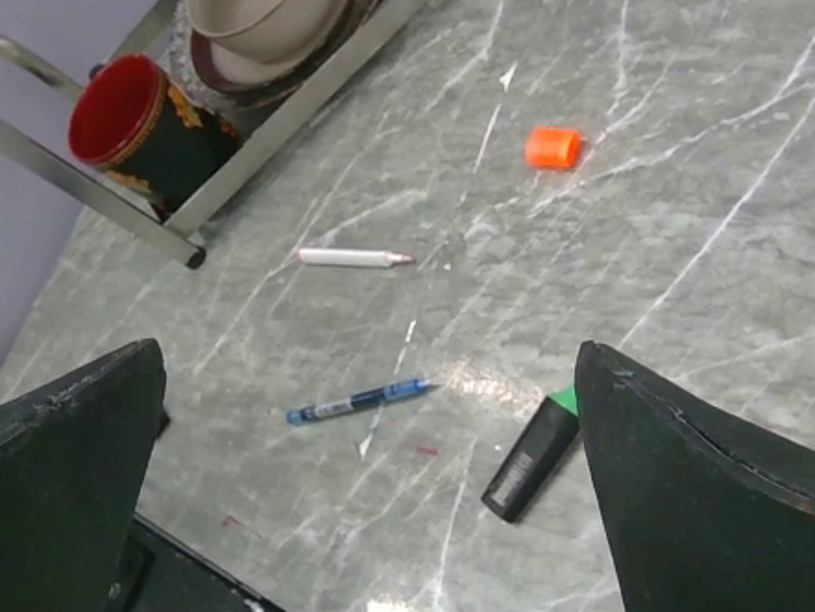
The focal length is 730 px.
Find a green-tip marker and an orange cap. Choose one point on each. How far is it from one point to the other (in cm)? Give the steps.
Green-tip marker: at (551, 429), depth: about 41.3 cm
Orange cap: at (551, 148), depth: about 49.5 cm
Difference in the image plane: about 17.4 cm
Depth difference = 49.5 - 41.3 = 8.2 cm
Straight-line distance = sqrt(difference in the image plane^2 + depth difference^2) = sqrt(17.4^2 + 8.2^2) = 19.2 cm
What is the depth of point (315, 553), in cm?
48.1
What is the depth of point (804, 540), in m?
0.066
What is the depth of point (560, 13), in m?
0.561
